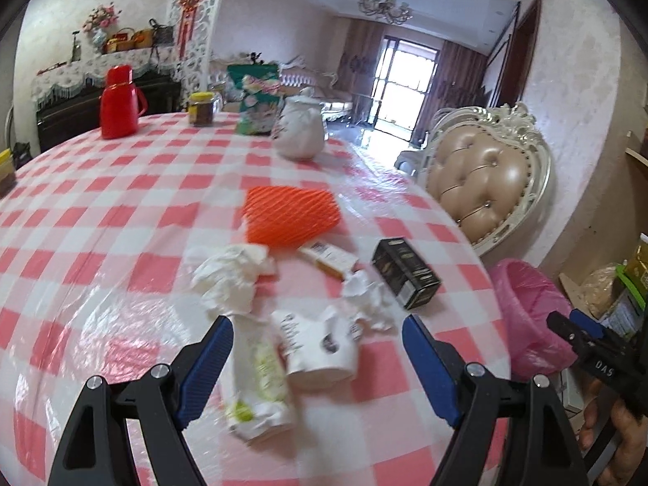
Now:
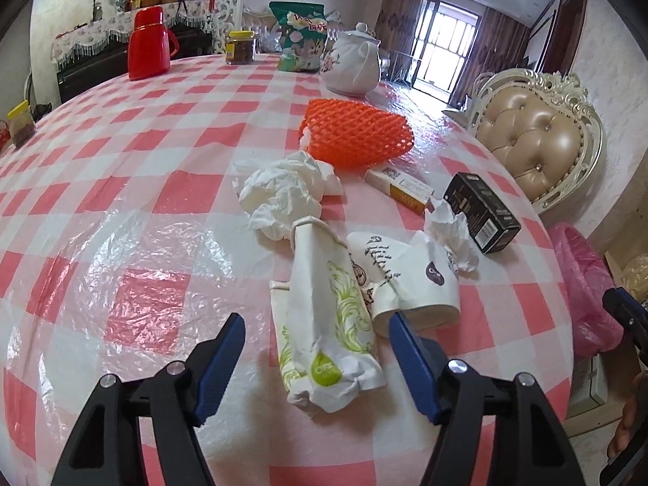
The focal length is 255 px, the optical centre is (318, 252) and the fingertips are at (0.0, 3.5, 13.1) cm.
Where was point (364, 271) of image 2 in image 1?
[283, 340]
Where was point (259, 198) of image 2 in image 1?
[205, 286]
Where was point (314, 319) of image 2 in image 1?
[234, 380]
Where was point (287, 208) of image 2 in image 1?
[224, 295]
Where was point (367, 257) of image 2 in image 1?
[282, 332]
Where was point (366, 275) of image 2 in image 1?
[284, 344]
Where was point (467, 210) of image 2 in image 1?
[390, 273]
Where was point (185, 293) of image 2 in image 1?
[157, 358]
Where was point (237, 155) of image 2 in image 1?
[192, 236]
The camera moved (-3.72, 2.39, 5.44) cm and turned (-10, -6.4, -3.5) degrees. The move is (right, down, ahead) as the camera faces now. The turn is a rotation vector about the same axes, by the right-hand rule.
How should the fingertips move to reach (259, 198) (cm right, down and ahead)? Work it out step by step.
In image 1: (205, 286)
Lens distortion: too large to triangulate
Estimated depth ≈ 16.6 cm
Right of the camera ≈ -4.0 cm
Down from the camera ≈ -3.7 cm
Offset = (right, down, depth) − fingertips = (-4.0, -3.7, 16.6) − (0.0, 3.5, 13.1) = (-4.0, -7.2, 3.5) cm
If I closed now, would that point be between the fingertips? no
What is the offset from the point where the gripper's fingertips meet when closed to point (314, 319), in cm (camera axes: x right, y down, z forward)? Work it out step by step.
In image 1: (234, 380)
Lens distortion: too large to triangulate
Estimated depth ≈ 10.0 cm
Right of the camera = (x − centre x) × depth / focal length = (314 − 318) × 10.0 / 255 = -0.2 cm
Down from the camera = (y − centre y) × depth / focal length = (319 − 252) × 10.0 / 255 = 2.6 cm
Offset = (right, down, depth) − fingertips = (-0.2, 2.6, 10.0) − (0.0, 3.5, 13.1) = (-0.2, -0.9, -3.1) cm
If I closed now, would that point be between the fingertips? maybe
